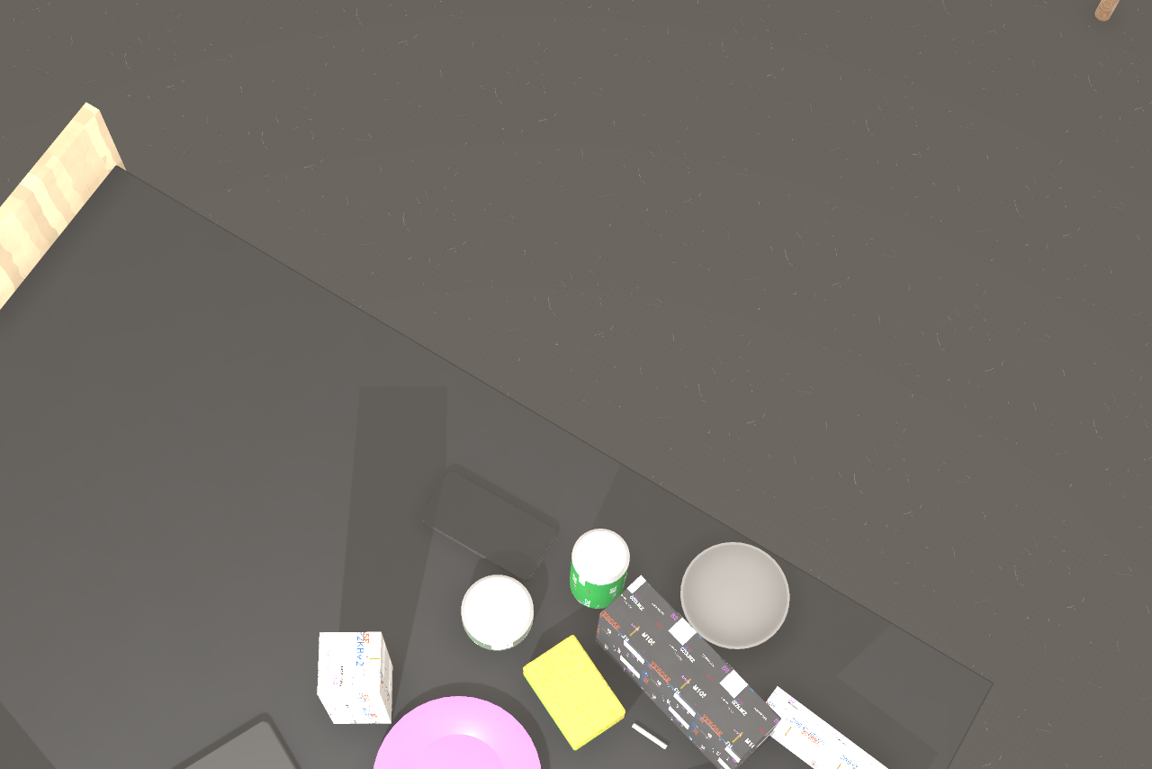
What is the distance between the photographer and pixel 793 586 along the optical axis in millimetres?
2167

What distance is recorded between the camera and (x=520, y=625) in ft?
6.908

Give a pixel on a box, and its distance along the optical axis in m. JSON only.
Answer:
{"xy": [355, 677], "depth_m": 1.931}

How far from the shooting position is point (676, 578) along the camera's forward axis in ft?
7.107

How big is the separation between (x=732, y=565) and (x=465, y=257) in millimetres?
1058

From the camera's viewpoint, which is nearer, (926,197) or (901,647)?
(901,647)

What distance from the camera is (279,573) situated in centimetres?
215.6

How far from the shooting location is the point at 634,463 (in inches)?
115.58

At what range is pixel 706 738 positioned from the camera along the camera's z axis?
6.619 feet

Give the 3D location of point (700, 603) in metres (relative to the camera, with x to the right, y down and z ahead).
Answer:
(0.149, 0.261, 2.150)

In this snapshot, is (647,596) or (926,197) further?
(926,197)

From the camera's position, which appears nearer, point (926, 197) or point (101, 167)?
point (101, 167)

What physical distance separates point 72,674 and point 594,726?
24.14 inches

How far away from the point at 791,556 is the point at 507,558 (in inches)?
33.30

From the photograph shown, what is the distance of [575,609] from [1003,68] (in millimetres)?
1552

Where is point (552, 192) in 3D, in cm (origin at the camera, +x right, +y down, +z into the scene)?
(-4.1, -33.1, 310.5)

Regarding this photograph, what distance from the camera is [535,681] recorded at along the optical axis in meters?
2.079

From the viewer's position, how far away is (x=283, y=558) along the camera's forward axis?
2162 mm
